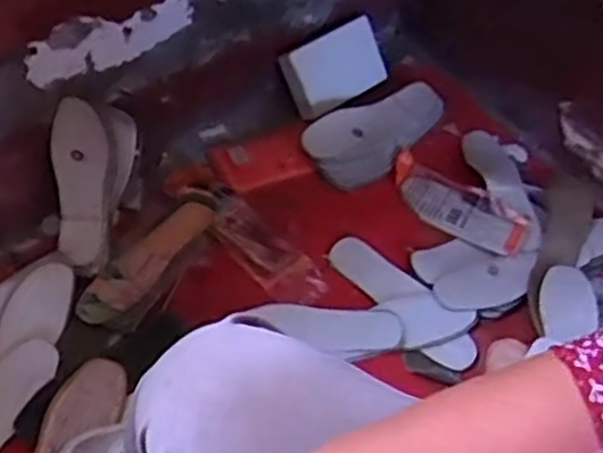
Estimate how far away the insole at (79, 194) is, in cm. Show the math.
Endpoints: (80, 99), (79, 267)
Physical size ≈ 21.1 cm
Apparent size = √((80 - 79)² + (267 - 99)²) = 168 px
Focal length ≈ 800 px
Distance from the camera = focal length · physical size / apparent size = 800 · 21.1 / 168 = 100.5 cm
